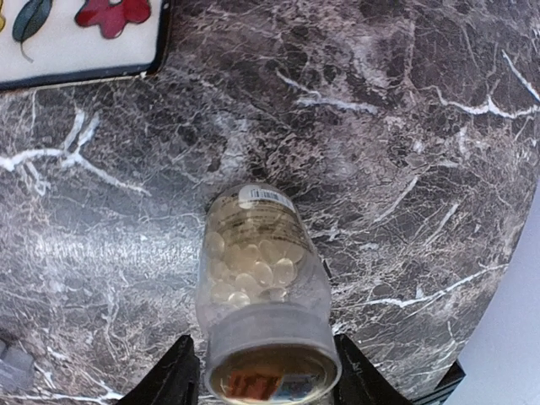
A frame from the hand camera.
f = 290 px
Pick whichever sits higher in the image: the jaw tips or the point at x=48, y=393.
the jaw tips
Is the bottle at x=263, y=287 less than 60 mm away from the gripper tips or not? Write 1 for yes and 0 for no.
1
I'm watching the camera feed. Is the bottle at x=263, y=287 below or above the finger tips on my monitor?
above
